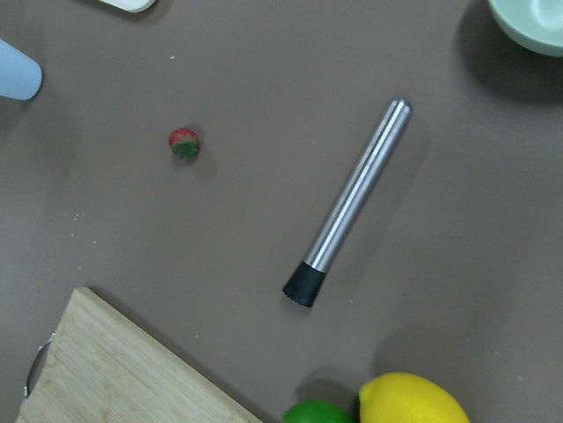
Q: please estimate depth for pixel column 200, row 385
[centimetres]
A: The estimated depth of pixel column 200, row 385 from the camera is 41.0 cm.
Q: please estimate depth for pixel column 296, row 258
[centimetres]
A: The estimated depth of pixel column 296, row 258 from the camera is 40.2 cm.
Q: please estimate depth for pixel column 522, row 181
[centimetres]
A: The estimated depth of pixel column 522, row 181 from the camera is 33.9 cm.
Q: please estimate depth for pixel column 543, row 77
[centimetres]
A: The estimated depth of pixel column 543, row 77 from the camera is 34.1 cm.
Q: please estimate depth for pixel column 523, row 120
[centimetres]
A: The estimated depth of pixel column 523, row 120 from the camera is 34.3 cm.
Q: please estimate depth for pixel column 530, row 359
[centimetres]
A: The estimated depth of pixel column 530, row 359 from the camera is 32.5 cm.
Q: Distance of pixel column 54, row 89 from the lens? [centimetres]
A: In this image, the depth of pixel column 54, row 89 is roughly 54.6 cm.
